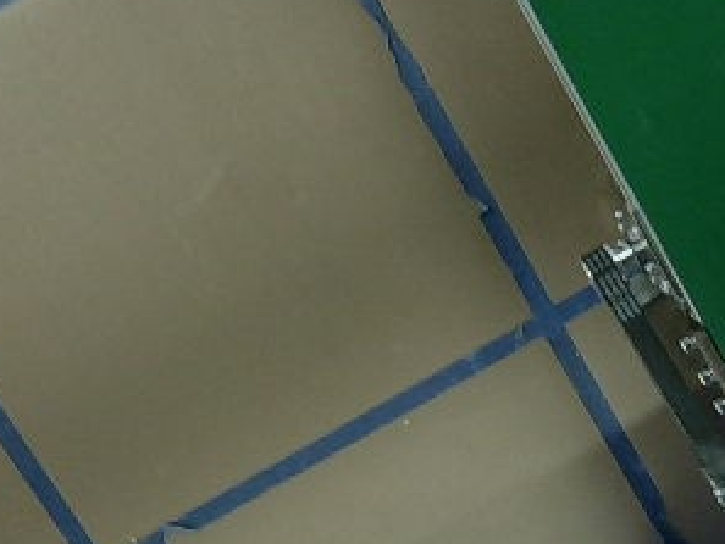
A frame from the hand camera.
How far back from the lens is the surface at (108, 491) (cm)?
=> It's 52.7cm away.
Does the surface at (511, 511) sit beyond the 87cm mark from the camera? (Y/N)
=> N
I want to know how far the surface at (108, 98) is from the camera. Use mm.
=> That's 504mm.
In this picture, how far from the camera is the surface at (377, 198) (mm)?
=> I'd say 502mm.
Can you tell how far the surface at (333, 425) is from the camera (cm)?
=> Around 51.7cm.
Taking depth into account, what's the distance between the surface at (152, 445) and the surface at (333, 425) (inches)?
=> Just about 3.3in.
